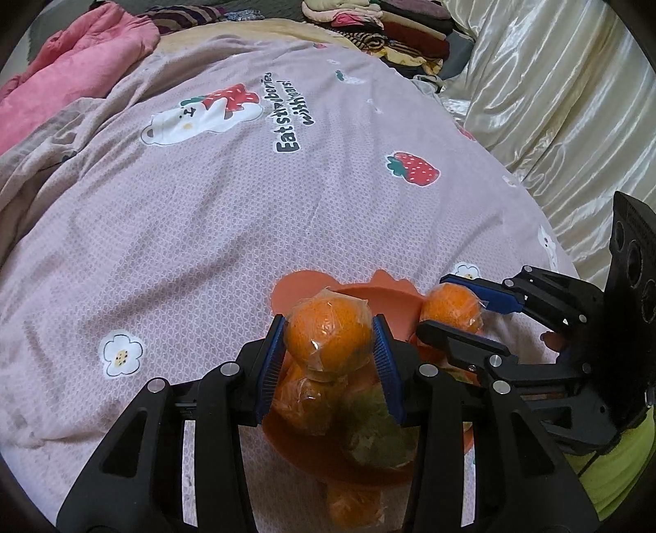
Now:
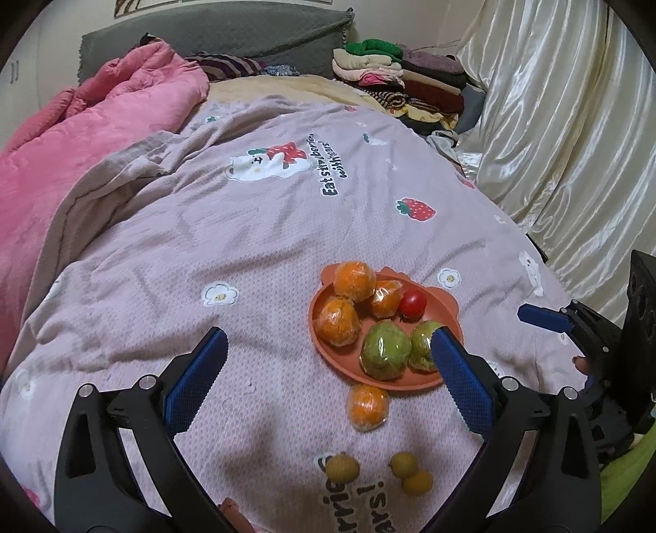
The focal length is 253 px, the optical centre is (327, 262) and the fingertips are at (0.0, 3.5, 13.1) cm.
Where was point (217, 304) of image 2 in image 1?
[117, 375]
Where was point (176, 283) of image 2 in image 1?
[67, 340]
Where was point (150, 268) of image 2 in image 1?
[42, 316]
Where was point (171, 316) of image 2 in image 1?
[70, 395]
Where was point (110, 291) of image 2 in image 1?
[15, 353]
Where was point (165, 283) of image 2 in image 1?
[56, 341]
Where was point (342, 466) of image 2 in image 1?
out of view
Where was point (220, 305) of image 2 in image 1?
[119, 378]
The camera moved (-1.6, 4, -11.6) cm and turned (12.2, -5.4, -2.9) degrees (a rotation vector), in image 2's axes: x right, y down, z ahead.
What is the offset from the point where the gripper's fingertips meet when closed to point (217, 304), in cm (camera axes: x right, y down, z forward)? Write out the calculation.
Match in image 1: (117, 375)
Lens distortion: too large to triangulate
Depth by eye ≈ 20.7 cm
Right of the camera ≈ -9.7 cm
Down from the camera ≈ 3.8 cm
Offset = (right, down, depth) − fingertips = (-9.7, 3.8, 20.7) − (0.0, 3.5, 13.1) = (-9.7, 0.3, 7.6) cm
Between the fingers? no
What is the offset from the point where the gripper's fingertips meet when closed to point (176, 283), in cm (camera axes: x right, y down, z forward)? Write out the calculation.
Match in image 1: (67, 340)
Lens distortion: too large to triangulate
Depth by eye ≈ 20.8 cm
Right of the camera ≈ -14.2 cm
Down from the camera ≈ 2.0 cm
Offset = (right, down, depth) − fingertips = (-14.2, 2.0, 20.8) − (0.0, 3.5, 13.1) = (-14.2, -1.5, 7.7) cm
Between the fingers? no
